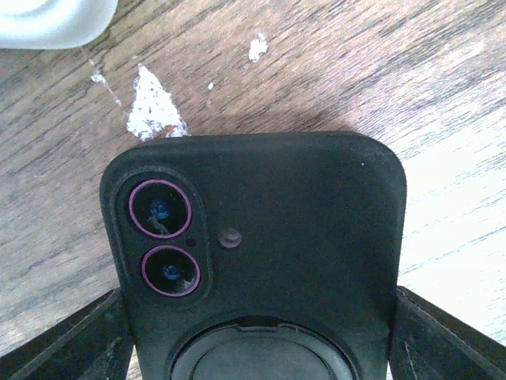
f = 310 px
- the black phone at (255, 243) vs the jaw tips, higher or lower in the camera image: Higher.
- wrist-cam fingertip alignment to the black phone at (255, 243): 0in left and 1in up.
